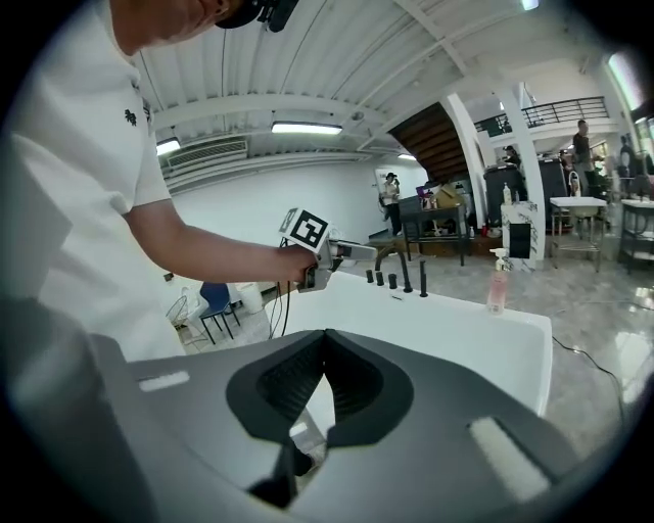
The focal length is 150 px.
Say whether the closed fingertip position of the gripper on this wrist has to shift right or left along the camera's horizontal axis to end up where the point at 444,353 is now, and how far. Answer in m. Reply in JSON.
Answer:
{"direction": "right", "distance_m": 0.583}

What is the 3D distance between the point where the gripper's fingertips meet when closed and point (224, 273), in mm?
228

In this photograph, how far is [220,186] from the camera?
252.5 centimetres

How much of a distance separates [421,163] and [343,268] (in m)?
3.442

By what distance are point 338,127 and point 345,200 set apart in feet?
6.173

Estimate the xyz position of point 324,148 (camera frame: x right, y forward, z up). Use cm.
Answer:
(-7.4, 316.3, 253.4)

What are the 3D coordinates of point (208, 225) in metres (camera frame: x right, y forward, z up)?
(-2.251, 2.494, 0.619)

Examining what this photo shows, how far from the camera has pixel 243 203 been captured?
2.763 m

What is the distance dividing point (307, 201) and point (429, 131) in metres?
3.139

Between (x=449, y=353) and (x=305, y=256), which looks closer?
(x=305, y=256)

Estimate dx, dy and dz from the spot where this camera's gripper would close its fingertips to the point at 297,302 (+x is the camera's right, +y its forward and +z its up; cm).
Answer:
(-23.5, 111.6, -31.4)

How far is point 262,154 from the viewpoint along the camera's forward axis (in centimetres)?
282.2

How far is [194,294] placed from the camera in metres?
2.198

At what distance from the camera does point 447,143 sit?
8.133 feet

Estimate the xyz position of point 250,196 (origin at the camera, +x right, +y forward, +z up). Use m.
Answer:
(-1.542, 2.815, 1.231)

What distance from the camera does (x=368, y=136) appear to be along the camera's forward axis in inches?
111.35

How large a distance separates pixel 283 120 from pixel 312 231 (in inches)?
111.17

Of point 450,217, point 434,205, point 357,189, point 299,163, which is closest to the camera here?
point 450,217

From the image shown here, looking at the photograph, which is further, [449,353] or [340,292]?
[340,292]

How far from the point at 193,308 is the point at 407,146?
18.322 ft

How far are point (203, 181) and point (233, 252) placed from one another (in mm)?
3313

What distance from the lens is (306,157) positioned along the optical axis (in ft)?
9.364

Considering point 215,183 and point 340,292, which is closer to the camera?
point 340,292

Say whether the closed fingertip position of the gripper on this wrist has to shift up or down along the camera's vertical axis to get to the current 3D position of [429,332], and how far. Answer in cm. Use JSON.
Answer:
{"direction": "down", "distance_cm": 33.0}

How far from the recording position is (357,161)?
3907mm

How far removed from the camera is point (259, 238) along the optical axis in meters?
2.951

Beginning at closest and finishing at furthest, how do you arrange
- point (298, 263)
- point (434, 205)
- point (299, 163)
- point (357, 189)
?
point (298, 263)
point (434, 205)
point (299, 163)
point (357, 189)
